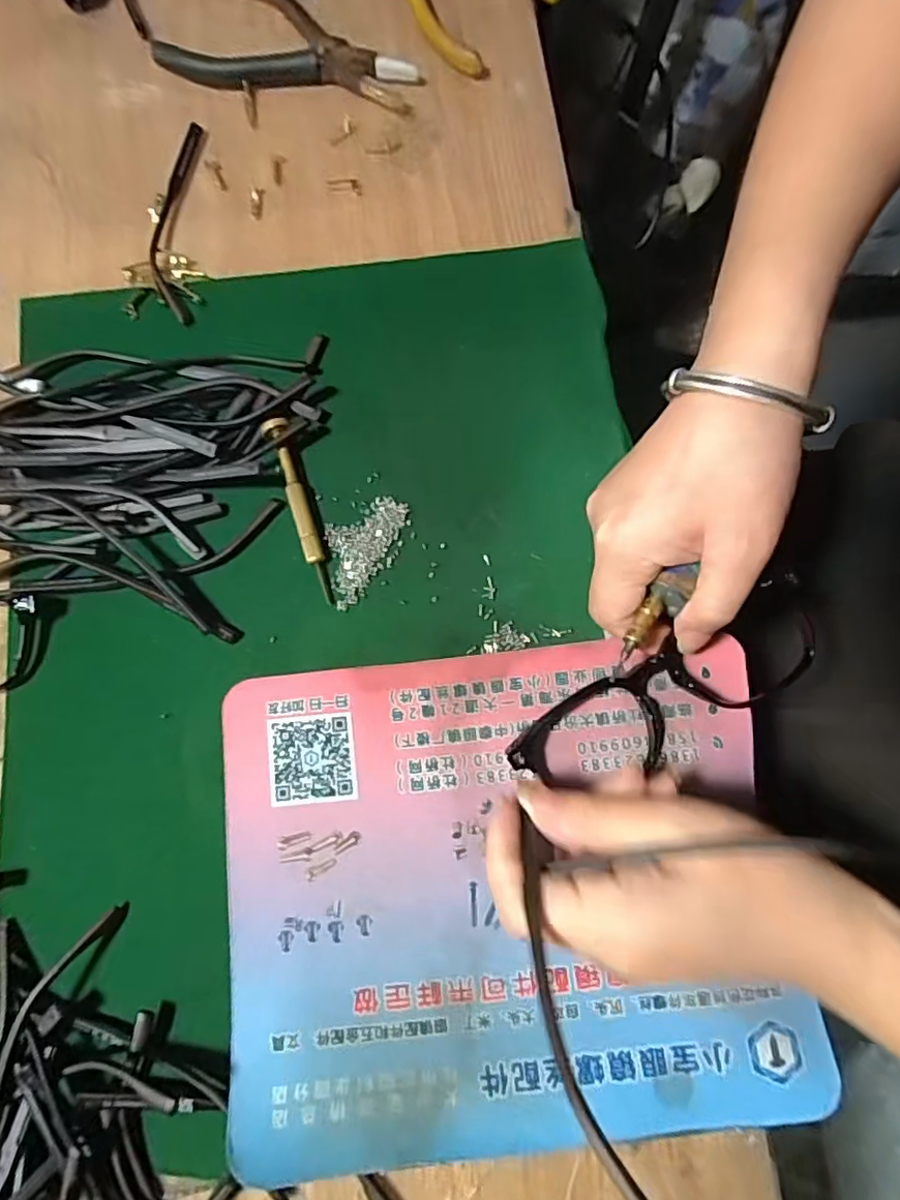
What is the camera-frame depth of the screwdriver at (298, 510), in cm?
28.8
